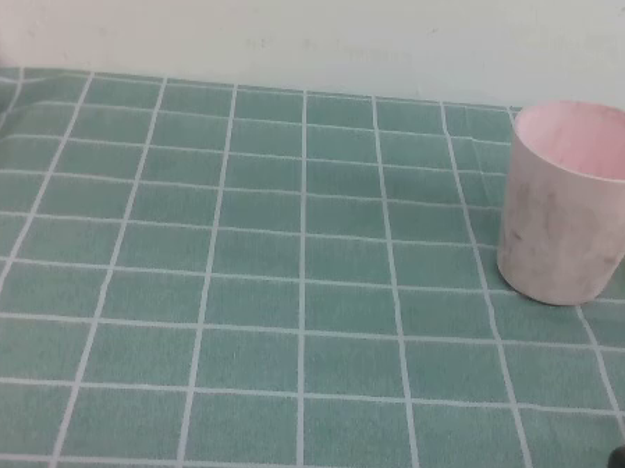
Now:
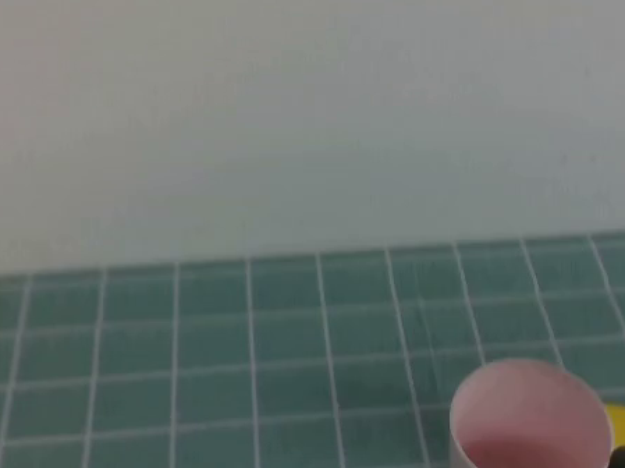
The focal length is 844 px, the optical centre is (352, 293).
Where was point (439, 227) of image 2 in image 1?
[494, 85]
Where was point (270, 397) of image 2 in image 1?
[320, 181]
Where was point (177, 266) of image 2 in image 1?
[236, 86]
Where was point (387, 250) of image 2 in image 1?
[442, 103]
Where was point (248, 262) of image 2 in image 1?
[306, 92]
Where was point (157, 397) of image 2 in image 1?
[208, 166]
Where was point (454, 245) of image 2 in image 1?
[507, 107]
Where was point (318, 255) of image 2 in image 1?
[373, 97]
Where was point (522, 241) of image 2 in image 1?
hidden
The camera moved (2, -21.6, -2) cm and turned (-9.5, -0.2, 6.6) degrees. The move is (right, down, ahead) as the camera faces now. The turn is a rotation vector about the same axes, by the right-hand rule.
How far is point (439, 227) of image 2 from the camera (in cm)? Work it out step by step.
Match in image 1: (494, 85)
Lens distortion: small
Without the rotation = (494, 85) rotated by (9.5, 0.2, -6.6) degrees = (471, -88)
Shift in y = -88 - 227 = -315 px
Pixels from centre = -88 - 293 = -381 px
Depth = (focal length * move down - pixels from centre * move ahead) / shift = (844 * (-21.6) - (-381) * (-2)) / (-315) = (-18230.4 - 762) / (-315) = -18992.4 / (-315) = 60.3 cm
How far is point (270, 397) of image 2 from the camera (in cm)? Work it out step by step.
Match in image 1: (320, 181)
Lens distortion: small
Without the rotation = (320, 181) rotated by (9.5, 0.2, -6.6) degrees = (300, 39)
Shift in y = 39 - 397 = -358 px
Pixels from centre = 39 - 293 = -254 px
Depth = (focal length * move down - pixels from centre * move ahead) / shift = (844 * (-21.6) - (-254) * (-2)) / (-358) = (-18230.4 - 508) / (-358) = -18738.4 / (-358) = 52.3 cm
